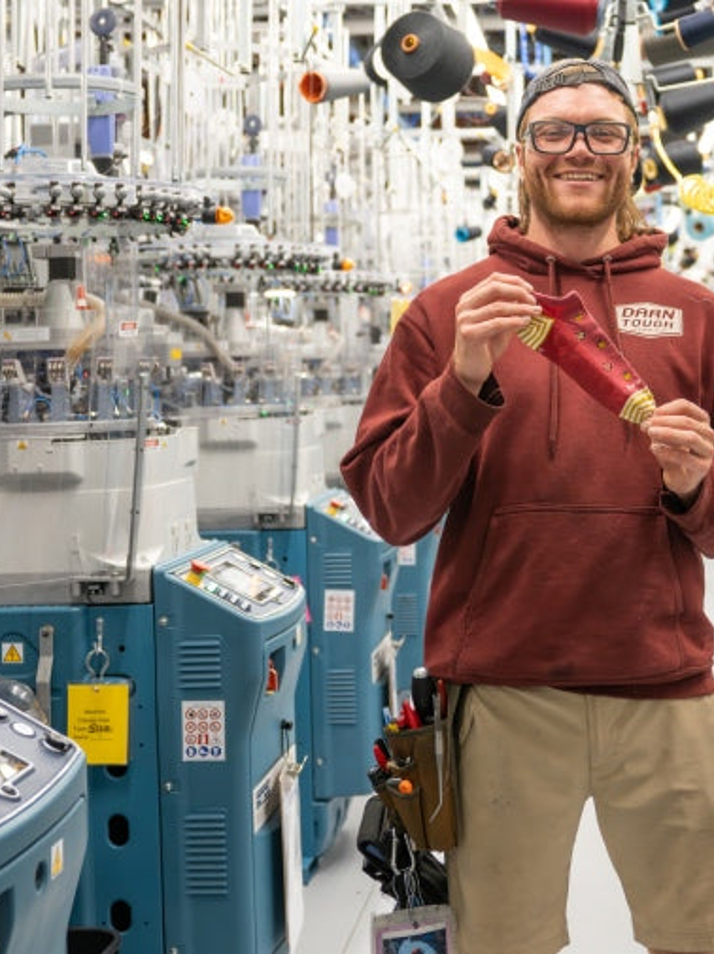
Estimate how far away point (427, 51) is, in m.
4.043
